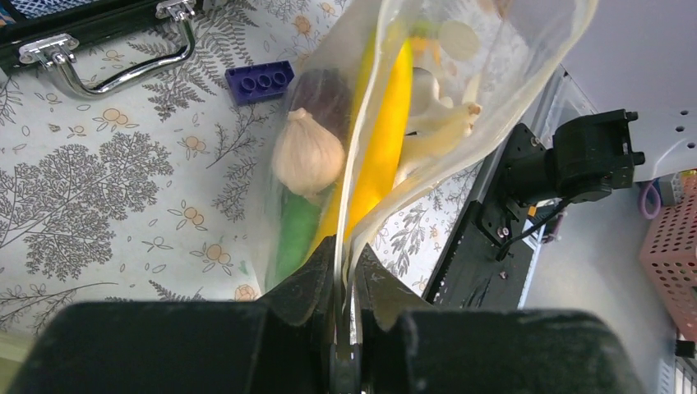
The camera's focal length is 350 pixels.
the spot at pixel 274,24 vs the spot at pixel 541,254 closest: the spot at pixel 274,24
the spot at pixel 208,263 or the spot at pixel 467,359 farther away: the spot at pixel 208,263
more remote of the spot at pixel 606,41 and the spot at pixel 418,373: the spot at pixel 606,41
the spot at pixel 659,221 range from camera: 66 centimetres
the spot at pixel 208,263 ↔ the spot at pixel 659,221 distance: 79 centimetres
